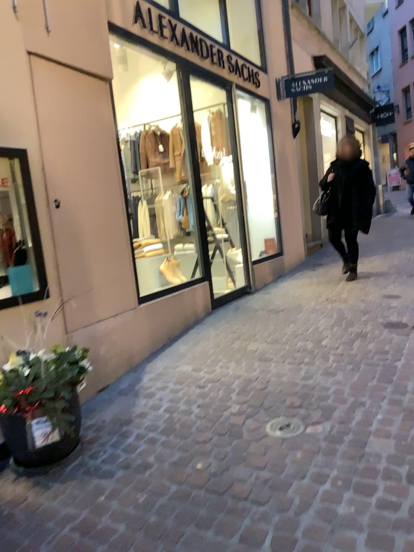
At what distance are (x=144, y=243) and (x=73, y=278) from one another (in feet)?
5.05

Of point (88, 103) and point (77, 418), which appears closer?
point (77, 418)

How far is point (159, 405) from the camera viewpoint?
285cm

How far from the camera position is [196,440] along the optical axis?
242cm

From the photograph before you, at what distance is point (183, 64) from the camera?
14.7 feet

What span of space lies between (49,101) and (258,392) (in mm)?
2258

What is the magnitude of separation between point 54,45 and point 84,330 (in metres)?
1.86

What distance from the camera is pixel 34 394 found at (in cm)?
227

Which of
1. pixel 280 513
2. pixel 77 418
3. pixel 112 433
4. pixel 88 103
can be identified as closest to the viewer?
pixel 280 513

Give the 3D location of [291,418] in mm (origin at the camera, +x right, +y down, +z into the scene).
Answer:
(470, 820, 2518)

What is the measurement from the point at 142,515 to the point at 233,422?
31.0 inches

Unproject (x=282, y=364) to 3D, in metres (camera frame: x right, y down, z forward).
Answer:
(0.54, 0.67, 3.24)

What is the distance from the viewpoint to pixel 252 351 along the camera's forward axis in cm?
355

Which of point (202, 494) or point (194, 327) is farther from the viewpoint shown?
point (194, 327)

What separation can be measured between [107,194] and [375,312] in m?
2.56

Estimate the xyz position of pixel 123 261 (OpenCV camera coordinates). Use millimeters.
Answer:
(-634, -69, 3475)

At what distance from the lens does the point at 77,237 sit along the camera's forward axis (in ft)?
10.1

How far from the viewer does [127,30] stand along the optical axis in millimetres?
3719

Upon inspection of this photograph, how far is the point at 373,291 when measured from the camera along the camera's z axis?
4848mm

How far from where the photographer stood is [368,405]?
2531mm

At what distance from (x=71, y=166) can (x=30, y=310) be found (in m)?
1.09

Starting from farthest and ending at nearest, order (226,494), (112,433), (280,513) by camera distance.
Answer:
(112,433) > (226,494) > (280,513)

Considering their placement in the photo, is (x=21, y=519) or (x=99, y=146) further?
(x=99, y=146)
